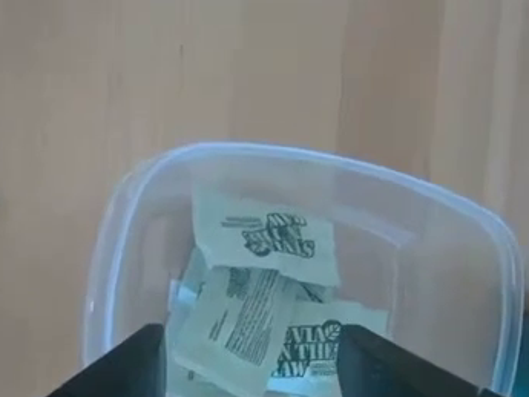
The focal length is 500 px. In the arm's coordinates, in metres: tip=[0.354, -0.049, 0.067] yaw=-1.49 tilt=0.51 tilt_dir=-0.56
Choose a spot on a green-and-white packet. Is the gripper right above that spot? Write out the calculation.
Green-and-white packet: pixel (232, 336)
Where the gripper would land: (164, 335)
Gap right in the image ~ 0.021 m
Gap up in the image ~ -0.001 m
Image right, in the arm's axes = (cos(yaw), sin(yaw)) = (cos(-1.49), sin(-1.49)) = (0.081, -0.997)
Image up, in the arm's axes = (-sin(yaw), cos(yaw)) = (0.997, 0.081)
Move = gap right * image right + gap up * image up = 0.021 * (0.081, -0.997) + (-0.001) * (0.997, 0.081) = (0.001, -0.021) m
New position = tip + move = (0.354, -0.049) + (0.001, -0.021) = (0.355, -0.070) m
Length of the move = sqrt(0.001**2 + (-0.021)**2) = 0.021 m
Lined up (within 0.02 m)? 0.021 >= 0.02, so no
